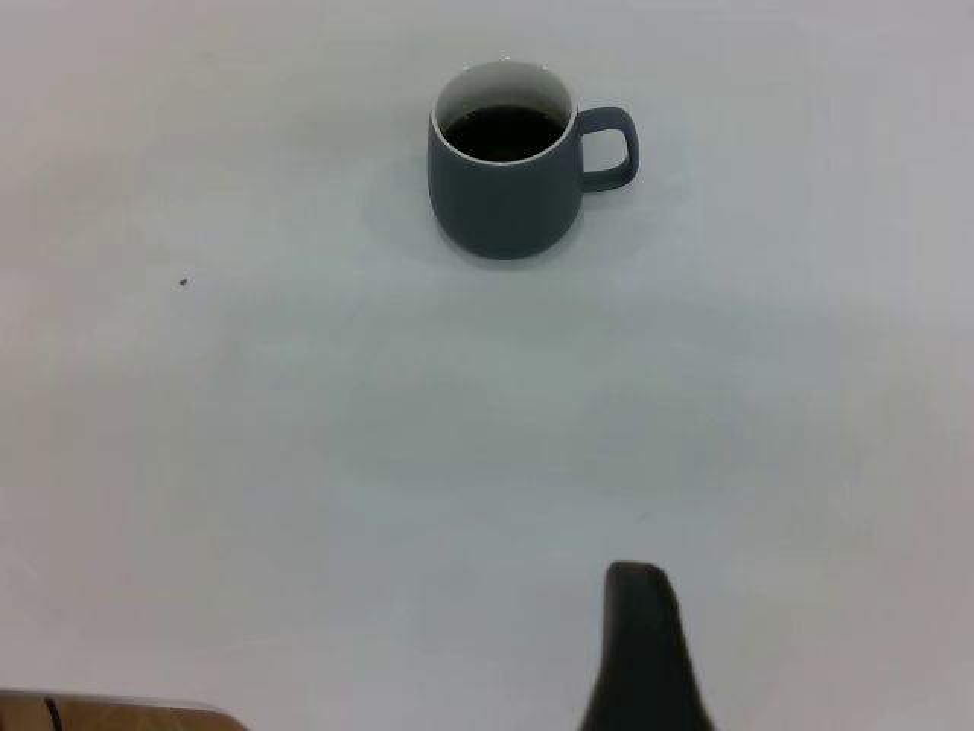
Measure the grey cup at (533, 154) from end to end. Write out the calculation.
Real size ≈ 11.2 cm
Edge pixels: (533, 64), (533, 255)
Size in the image = 255 − 64 = 191 px
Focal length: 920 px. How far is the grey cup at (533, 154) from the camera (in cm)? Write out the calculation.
Depth = focal length × real size / size in the image = 920 × 11.2 / 191 = 53.9 cm
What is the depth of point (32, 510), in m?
0.50
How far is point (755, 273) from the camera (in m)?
0.57
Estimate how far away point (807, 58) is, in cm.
66.6
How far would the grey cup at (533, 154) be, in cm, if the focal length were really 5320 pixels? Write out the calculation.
Depth = focal length × real size / size in the image = 5320 × 11.2 / 191 = 312.0 cm
